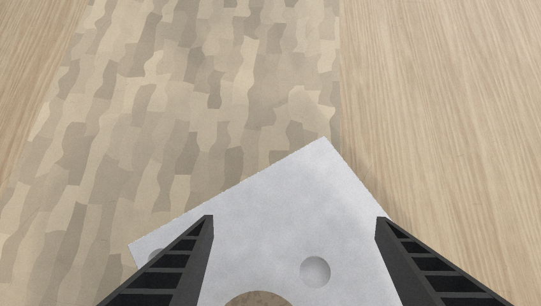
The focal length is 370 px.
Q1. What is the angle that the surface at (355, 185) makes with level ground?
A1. Roughly 0 deg

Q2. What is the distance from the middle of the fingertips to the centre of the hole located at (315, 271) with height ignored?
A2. Roughly 0.016 m

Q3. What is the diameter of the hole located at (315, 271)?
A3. Roughly 0.017 m

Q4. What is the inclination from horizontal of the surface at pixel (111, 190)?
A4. Roughly 0 deg

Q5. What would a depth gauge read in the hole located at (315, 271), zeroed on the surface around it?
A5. Roughly 0.005 m

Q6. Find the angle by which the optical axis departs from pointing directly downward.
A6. Roughly 28 deg

